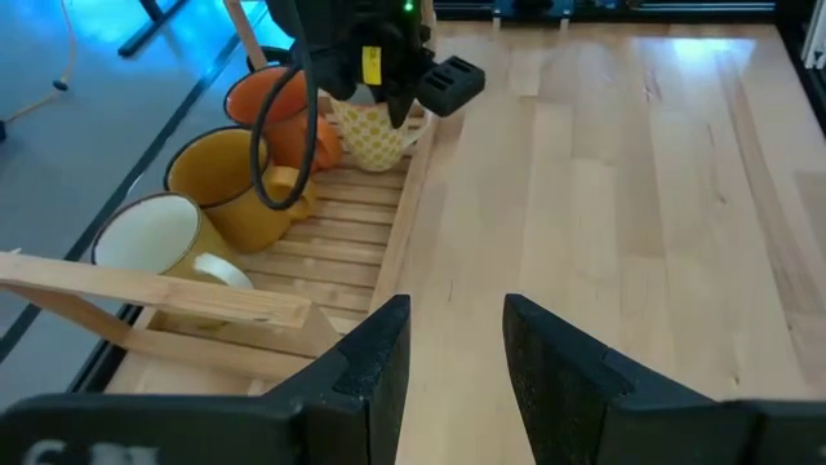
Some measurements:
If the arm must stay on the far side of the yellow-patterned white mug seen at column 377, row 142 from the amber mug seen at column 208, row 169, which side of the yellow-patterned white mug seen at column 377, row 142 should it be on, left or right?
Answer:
right
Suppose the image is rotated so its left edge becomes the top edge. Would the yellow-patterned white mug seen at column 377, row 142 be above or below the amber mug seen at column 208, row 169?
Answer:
below
